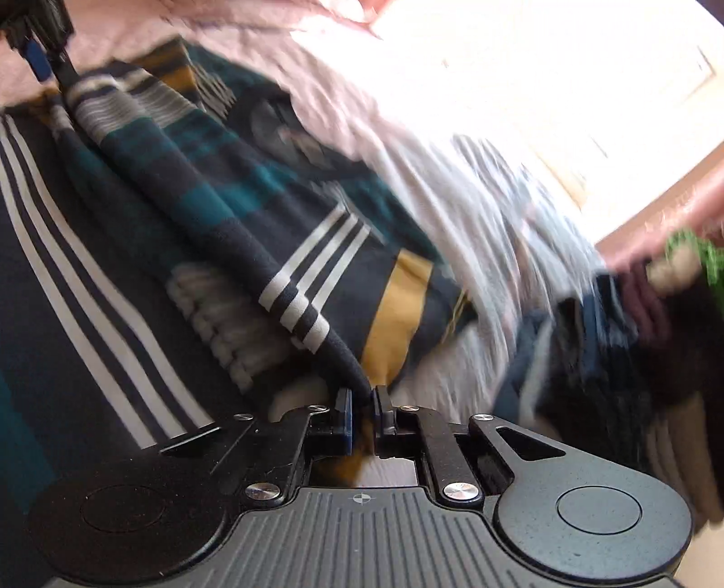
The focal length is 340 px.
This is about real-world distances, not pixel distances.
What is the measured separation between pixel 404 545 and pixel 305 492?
0.90 inches

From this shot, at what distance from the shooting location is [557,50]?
121.0 cm

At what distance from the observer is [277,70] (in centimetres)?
34.2

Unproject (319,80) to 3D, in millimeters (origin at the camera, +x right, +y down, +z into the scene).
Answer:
(-64, -319, 386)

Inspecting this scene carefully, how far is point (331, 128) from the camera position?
32.1 centimetres

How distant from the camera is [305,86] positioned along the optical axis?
0.351m

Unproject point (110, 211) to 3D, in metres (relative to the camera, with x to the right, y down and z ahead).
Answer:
(-0.116, -0.045, 0.116)

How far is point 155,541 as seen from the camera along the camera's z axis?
0.038 metres

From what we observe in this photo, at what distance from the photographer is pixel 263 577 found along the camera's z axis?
1.42 inches

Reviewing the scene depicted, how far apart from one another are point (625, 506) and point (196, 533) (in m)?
0.079

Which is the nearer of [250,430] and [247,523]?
[247,523]

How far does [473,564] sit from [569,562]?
0.016 meters

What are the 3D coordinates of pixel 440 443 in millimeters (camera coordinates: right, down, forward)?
(17, 31, 73)

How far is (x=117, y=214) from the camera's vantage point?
0.384 feet

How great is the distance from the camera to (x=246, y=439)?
75 mm

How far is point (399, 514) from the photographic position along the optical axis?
5.3 cm

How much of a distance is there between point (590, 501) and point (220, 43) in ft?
1.776

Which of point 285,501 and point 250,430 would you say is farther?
point 250,430

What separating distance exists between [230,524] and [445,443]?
50mm

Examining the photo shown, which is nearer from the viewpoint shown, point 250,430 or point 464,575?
point 464,575

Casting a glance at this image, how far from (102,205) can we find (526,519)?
186mm
